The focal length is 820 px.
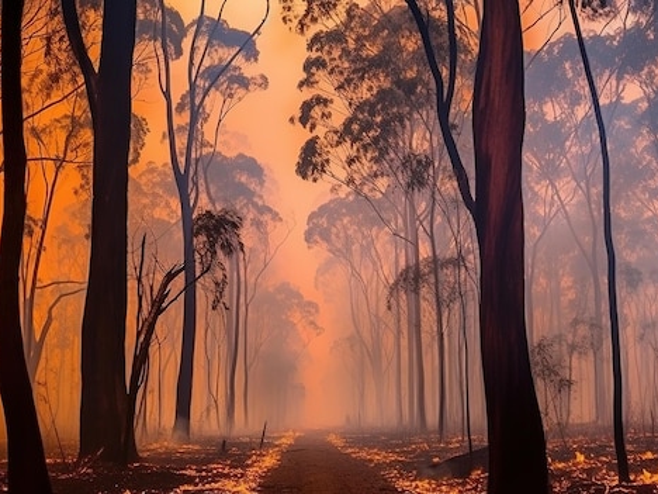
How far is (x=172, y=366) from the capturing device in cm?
7044

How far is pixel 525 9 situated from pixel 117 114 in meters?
9.50

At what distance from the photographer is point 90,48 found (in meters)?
30.0

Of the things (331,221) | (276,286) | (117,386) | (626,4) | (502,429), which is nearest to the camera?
(502,429)

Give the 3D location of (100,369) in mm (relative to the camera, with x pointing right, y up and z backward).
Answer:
(-3850, -2061, -13813)

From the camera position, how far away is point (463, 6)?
25219 mm

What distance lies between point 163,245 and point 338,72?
1013 inches

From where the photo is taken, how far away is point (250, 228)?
49.3 m

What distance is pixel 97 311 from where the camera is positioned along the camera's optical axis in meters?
13.9

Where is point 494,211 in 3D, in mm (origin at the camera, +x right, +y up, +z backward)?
(1899, 404, -9422)

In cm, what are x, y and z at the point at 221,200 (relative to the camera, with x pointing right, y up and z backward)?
(-567, 245, -4325)

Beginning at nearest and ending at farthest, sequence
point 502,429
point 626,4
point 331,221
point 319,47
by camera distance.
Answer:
point 502,429 < point 319,47 < point 626,4 < point 331,221

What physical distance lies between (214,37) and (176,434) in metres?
16.1

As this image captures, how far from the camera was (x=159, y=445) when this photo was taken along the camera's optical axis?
23.8 metres

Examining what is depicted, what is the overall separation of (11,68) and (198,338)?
65.2 metres

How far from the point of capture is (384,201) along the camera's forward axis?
46.9 metres

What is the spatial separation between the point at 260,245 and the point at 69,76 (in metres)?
26.8

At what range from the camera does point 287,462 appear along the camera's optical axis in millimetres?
17344

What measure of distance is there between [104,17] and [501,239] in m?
9.57

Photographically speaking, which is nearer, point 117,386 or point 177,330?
point 117,386

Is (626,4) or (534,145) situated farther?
(534,145)

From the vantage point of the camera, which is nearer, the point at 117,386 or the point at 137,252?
the point at 117,386

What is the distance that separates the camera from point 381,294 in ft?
208
